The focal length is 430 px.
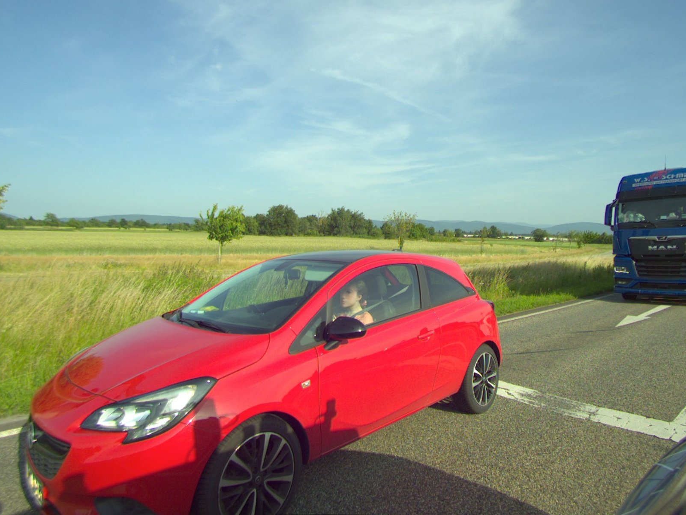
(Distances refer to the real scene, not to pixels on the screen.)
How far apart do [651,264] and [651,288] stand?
0.64 meters

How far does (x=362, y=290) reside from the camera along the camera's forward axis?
3479 millimetres

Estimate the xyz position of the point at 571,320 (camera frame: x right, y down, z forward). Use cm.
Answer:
(484, 128, 929)

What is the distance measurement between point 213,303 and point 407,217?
1398 inches

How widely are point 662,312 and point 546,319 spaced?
3147 mm

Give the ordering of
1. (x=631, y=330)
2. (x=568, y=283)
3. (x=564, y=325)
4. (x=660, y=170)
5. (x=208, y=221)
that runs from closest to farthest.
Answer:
1. (x=631, y=330)
2. (x=564, y=325)
3. (x=660, y=170)
4. (x=568, y=283)
5. (x=208, y=221)

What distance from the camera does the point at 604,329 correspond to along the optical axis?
8.08m

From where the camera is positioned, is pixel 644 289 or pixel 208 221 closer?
pixel 644 289

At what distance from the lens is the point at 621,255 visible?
505 inches

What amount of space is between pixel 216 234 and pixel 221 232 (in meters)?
0.37

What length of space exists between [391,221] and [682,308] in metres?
28.5

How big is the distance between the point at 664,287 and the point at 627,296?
182 cm

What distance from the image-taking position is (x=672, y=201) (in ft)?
44.9

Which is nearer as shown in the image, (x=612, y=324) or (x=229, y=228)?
(x=612, y=324)

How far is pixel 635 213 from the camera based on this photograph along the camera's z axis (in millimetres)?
13418

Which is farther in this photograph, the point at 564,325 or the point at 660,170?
the point at 660,170

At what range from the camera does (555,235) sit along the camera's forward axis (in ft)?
234

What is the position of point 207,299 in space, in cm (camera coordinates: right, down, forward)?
(-116, 34, 358)

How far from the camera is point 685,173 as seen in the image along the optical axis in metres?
12.0

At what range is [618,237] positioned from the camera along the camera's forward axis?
1286 cm

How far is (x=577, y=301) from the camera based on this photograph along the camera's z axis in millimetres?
12248

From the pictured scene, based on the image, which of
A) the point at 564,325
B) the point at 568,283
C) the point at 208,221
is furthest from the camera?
the point at 208,221

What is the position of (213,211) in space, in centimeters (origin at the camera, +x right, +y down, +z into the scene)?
(-876, -297, 2839)
